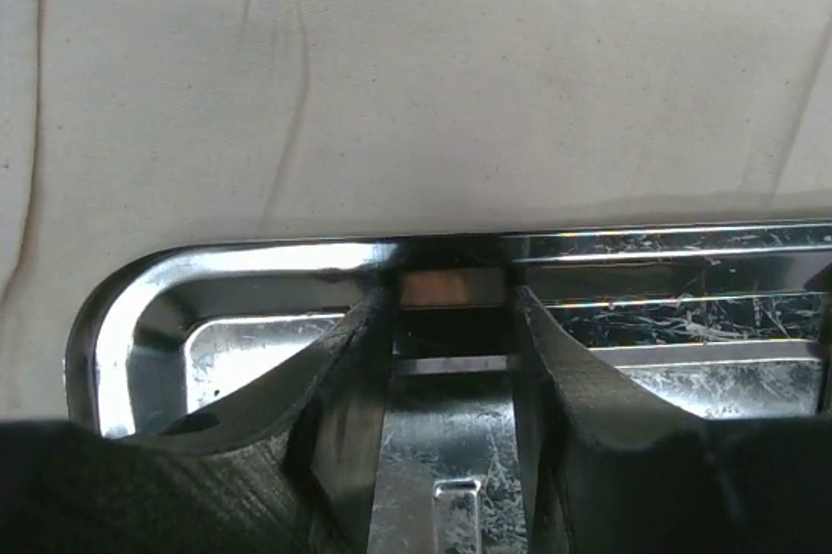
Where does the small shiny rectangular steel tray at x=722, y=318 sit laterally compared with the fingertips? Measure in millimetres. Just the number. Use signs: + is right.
70
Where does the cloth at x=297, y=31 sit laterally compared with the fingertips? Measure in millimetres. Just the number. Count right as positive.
-37
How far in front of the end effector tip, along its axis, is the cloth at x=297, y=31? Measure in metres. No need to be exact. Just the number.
0.05
